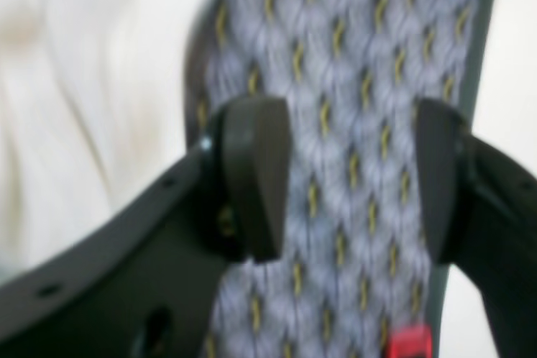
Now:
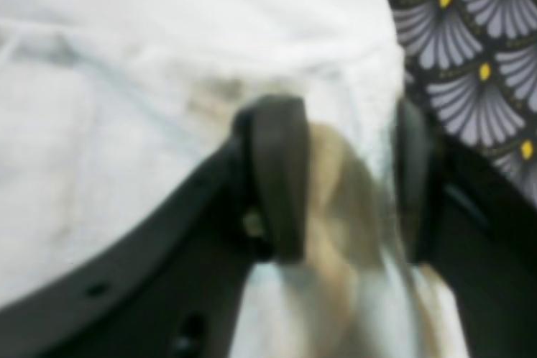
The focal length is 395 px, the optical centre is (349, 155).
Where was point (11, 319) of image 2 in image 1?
on the gripper
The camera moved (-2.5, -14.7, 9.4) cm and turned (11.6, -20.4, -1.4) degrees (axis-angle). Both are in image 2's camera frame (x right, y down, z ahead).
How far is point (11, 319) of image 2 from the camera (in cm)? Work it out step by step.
In image 1: it moves with the camera, so can't triangulate
Depth by eye ≈ 4.9 cm
